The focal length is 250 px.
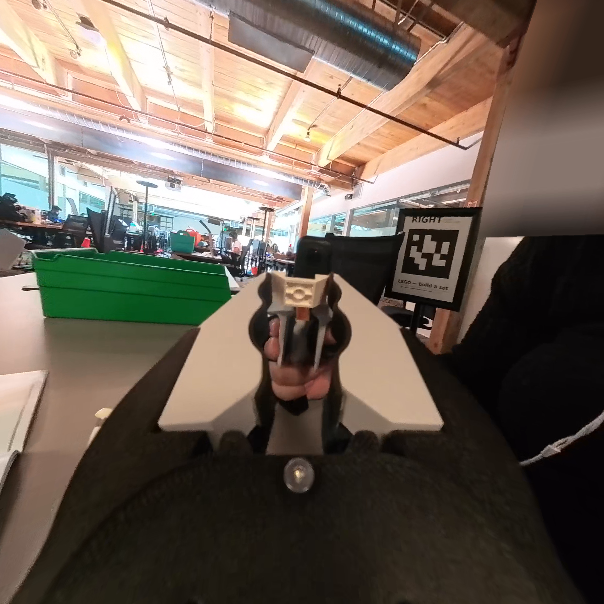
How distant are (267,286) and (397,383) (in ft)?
0.237

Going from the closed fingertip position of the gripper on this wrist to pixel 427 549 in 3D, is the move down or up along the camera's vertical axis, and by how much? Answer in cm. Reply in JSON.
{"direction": "down", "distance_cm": 5.6}

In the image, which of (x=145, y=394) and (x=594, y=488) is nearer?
(x=145, y=394)

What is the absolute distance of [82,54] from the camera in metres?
3.936

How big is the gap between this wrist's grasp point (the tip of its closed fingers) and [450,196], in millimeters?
5163

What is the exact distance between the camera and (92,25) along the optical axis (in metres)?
2.893

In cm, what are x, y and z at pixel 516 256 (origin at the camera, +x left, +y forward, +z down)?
(-25.5, 30.2, -5.4)

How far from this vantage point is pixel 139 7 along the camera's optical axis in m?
2.941

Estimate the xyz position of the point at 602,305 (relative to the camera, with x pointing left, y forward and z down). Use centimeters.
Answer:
(-24.7, 20.8, 0.3)

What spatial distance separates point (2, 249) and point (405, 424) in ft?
15.600

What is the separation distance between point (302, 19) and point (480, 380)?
2.713m

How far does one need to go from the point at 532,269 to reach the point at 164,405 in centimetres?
35.2

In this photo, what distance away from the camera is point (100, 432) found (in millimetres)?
61

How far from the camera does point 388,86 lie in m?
2.424

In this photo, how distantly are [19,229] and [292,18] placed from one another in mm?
4208

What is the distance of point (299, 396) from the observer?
0.243 m

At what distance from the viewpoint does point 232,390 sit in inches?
2.79

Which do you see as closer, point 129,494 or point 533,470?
point 129,494

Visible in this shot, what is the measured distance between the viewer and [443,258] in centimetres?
81.8

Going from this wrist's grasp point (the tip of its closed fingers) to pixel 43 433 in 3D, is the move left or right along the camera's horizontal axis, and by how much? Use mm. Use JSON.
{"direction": "left", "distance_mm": 189}

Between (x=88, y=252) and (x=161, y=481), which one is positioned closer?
(x=161, y=481)

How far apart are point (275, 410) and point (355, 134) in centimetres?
526.2

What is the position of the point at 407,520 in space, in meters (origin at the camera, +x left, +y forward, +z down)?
(-0.018, 0.044, 0.038)

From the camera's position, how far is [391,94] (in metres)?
3.593

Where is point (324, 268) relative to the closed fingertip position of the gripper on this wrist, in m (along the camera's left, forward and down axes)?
(-0.026, 0.147, -0.024)

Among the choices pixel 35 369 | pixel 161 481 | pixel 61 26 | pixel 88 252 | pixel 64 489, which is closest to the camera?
pixel 161 481

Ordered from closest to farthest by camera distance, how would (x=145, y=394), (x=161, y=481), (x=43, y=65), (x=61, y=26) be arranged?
1. (x=161, y=481)
2. (x=145, y=394)
3. (x=61, y=26)
4. (x=43, y=65)
